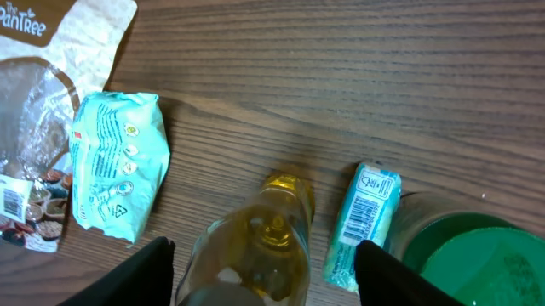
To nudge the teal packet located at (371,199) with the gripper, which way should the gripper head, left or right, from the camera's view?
Right.

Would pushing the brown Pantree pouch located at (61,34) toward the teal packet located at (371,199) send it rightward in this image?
Yes.

